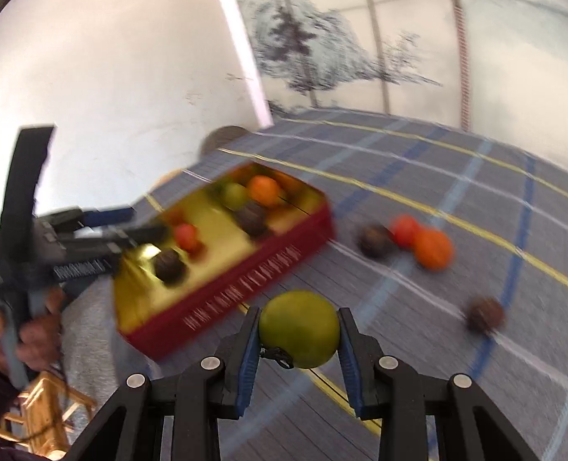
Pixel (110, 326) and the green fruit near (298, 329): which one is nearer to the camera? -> the green fruit near (298, 329)
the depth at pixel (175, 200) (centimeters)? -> around 45.5 cm
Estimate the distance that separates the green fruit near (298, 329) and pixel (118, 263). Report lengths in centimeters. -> around 12.5 cm
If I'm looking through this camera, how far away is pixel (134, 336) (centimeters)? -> around 17.2 cm
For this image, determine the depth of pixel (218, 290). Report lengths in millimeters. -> around 203 mm
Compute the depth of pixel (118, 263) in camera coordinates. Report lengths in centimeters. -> around 14.1 cm
